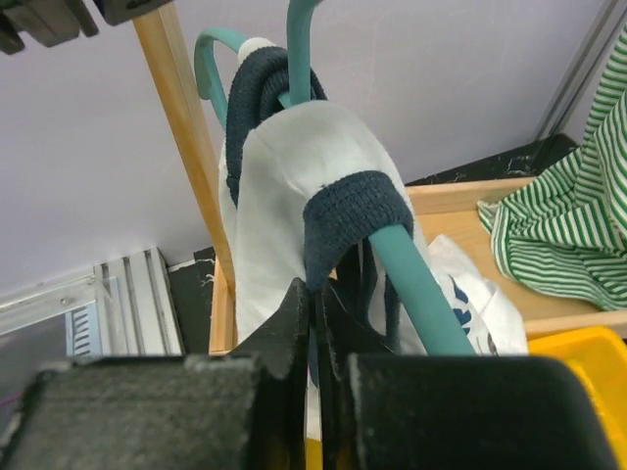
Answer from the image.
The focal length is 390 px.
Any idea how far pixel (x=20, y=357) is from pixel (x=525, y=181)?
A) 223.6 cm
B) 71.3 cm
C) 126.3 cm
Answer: B)
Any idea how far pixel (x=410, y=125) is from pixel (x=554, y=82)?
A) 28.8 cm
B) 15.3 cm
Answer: A)
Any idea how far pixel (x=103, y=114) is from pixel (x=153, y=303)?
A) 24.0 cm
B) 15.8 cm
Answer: A)
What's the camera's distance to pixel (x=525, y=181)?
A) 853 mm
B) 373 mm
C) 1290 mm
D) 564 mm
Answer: D)
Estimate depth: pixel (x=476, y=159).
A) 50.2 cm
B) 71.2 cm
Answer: B)
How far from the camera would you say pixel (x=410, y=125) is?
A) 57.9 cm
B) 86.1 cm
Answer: A)
